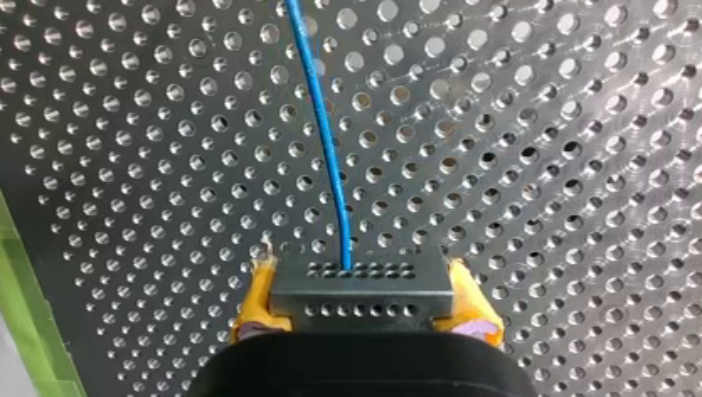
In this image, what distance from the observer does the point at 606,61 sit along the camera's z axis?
23.7 cm

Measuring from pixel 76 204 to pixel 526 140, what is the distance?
0.267m

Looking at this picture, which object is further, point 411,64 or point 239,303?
point 239,303

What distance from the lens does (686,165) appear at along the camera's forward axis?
0.812 ft

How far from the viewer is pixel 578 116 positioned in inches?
9.74

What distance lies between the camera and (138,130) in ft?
0.952

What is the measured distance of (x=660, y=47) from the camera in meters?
0.233

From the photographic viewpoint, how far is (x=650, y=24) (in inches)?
8.96

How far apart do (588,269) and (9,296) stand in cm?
38.1

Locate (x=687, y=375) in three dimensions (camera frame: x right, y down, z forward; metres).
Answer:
(0.196, 0.103, 0.291)

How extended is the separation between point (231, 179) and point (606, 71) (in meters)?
0.201

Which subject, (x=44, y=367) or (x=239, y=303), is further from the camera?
(x=44, y=367)

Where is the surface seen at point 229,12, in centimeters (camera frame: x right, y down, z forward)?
(-6.1, -9.3, 25.7)

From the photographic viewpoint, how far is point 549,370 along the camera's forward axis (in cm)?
30.6

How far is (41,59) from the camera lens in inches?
11.20

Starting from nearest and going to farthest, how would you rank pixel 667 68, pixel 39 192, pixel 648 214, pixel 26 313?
pixel 667 68 → pixel 648 214 → pixel 39 192 → pixel 26 313

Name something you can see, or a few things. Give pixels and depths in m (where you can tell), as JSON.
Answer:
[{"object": "perforated counter", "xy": [566, 121], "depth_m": 0.249}, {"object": "dark connector", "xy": [361, 285], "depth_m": 0.113}, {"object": "blue cable", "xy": [324, 130]}]

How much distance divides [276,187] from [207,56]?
80 mm
